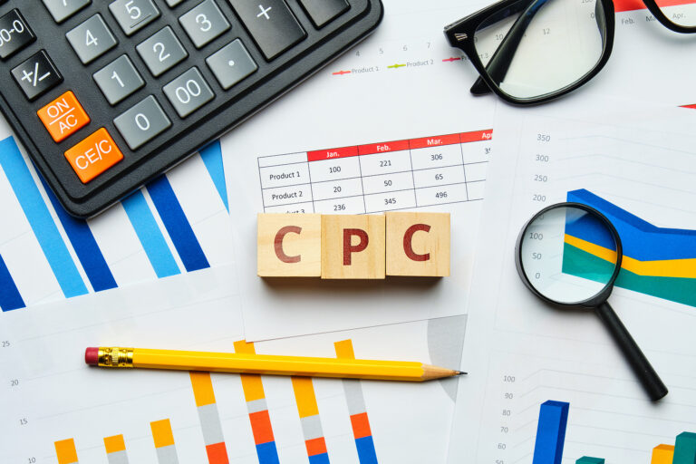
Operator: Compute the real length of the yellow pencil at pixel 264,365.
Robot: Approximately 15.8 cm.
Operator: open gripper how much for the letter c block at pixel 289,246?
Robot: Approximately 2.6 cm.
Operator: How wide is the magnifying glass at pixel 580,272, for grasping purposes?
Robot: Approximately 4.0 cm.
